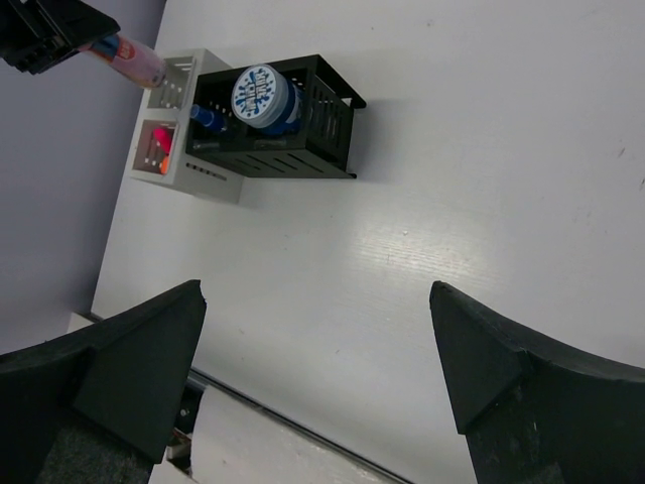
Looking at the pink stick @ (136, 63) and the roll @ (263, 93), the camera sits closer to the roll.
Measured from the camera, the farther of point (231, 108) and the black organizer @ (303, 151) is point (231, 108).
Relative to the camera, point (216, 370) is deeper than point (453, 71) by 5.0 in.
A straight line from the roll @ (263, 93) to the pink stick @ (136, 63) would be 7.4 in long.
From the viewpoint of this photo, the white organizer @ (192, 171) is 21.3 in away.
